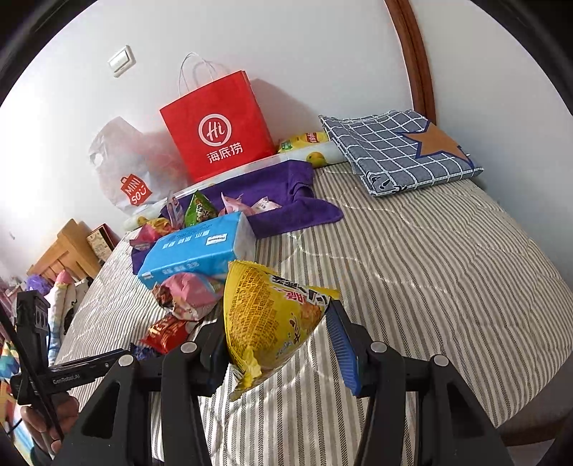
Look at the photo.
The depth gap between pixel (427, 336) and the farther pixel (228, 71) is 285 millimeters.
Pixel (228, 71) and pixel (115, 336) sit about 654 millimeters from each other.
How much farther pixel (330, 96) is than pixel (121, 146) from the camera: 84 millimeters.
